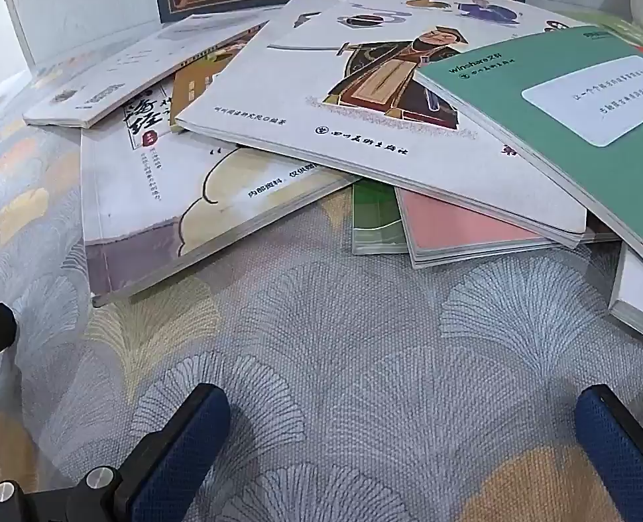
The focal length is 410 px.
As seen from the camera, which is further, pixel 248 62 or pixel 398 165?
pixel 248 62

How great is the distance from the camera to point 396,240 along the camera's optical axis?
13.4 centimetres

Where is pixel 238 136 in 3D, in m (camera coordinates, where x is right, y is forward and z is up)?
(-0.034, 0.154, 0.048)

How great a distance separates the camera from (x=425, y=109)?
149mm

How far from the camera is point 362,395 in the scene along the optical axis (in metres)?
0.107

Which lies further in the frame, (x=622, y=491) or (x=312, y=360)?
(x=312, y=360)

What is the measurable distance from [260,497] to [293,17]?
27.6 centimetres

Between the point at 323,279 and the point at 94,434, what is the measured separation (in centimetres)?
9.4

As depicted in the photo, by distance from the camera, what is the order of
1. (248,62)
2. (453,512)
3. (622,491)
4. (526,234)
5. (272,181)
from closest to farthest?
1. (622,491)
2. (453,512)
3. (526,234)
4. (272,181)
5. (248,62)

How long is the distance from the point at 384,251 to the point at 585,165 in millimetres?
76

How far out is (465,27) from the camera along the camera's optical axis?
0.648ft

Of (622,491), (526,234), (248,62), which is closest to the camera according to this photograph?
(622,491)

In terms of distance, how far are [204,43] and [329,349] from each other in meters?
0.255

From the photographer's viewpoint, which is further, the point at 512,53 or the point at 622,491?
the point at 512,53

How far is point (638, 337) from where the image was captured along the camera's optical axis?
9.9 cm

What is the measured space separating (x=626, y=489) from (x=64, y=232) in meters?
0.232

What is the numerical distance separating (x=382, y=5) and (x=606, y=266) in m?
0.214

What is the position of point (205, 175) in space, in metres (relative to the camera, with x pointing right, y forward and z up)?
(-0.049, 0.164, 0.035)

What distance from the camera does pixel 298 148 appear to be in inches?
5.61

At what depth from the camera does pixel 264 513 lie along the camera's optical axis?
9.1 centimetres

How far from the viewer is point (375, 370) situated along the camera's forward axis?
0.366 ft

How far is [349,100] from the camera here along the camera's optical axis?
15.7 cm

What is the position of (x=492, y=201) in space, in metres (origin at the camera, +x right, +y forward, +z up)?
(0.052, 0.118, 0.019)
